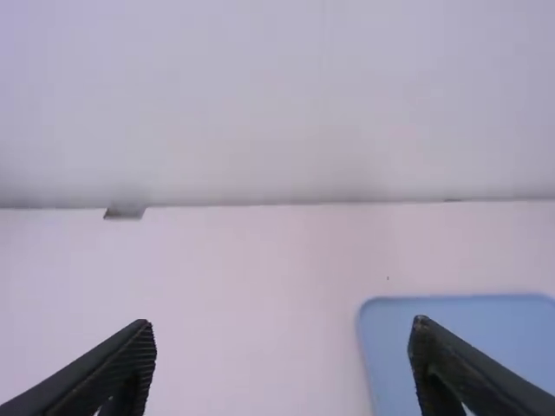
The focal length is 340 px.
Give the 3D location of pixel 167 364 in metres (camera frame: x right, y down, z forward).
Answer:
(-0.125, 0.172, 0.381)

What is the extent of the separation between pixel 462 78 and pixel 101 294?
1.908ft

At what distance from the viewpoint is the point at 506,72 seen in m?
0.475

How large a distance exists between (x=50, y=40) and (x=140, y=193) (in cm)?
25.4

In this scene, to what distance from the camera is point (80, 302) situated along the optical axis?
1.444 ft

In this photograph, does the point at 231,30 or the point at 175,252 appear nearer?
the point at 231,30

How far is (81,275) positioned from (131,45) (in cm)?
31.9

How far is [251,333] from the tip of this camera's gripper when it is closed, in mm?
337

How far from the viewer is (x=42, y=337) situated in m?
0.404

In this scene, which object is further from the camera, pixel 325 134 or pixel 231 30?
pixel 325 134

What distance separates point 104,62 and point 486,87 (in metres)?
0.537

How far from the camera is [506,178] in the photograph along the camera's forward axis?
596 mm

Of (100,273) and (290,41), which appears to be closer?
(290,41)

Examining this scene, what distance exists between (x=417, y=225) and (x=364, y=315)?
0.208 m

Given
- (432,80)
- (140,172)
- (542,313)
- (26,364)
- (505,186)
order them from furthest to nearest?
(505,186)
(140,172)
(432,80)
(542,313)
(26,364)

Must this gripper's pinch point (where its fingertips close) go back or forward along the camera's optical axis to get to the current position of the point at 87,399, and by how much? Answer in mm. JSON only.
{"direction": "back", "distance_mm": 31}

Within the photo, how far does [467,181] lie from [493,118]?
0.391 feet

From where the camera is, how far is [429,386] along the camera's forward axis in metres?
0.083

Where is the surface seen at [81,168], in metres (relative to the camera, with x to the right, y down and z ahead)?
(-0.326, -0.072, 0.558)

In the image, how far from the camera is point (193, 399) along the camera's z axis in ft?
1.160

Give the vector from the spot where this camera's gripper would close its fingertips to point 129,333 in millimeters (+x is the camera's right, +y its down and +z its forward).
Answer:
(-37, -5, -13)

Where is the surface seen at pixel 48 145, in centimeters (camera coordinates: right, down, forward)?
(-36.0, -10.5, 52.8)

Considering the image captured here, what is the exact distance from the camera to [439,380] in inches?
3.12

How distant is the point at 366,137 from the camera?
0.537 metres

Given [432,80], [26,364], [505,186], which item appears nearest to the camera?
[26,364]

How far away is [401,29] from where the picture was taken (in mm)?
433

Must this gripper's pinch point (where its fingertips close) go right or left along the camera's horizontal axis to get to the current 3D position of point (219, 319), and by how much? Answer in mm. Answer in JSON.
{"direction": "left", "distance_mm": 74}
